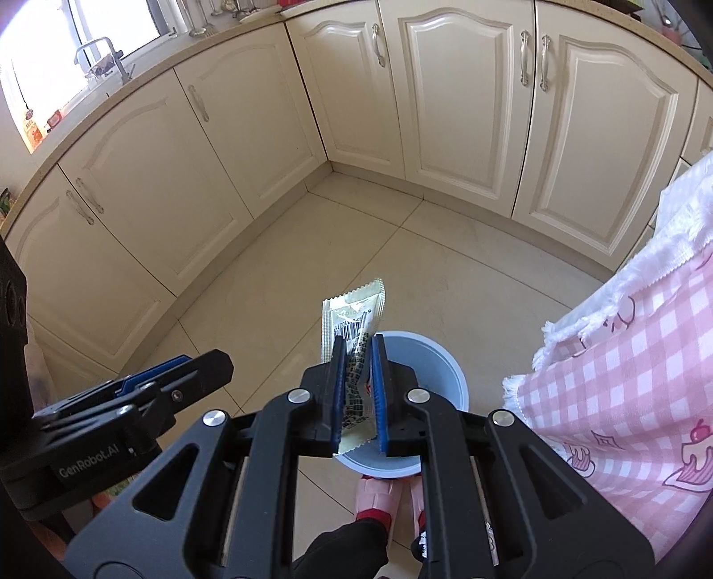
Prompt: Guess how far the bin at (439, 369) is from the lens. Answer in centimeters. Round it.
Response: 45

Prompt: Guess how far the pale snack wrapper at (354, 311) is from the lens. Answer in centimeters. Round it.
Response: 13

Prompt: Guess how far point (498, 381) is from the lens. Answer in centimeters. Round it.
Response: 58

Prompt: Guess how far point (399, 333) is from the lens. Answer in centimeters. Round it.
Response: 45

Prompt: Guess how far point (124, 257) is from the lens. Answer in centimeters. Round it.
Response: 63

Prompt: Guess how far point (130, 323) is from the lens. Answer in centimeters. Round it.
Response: 71

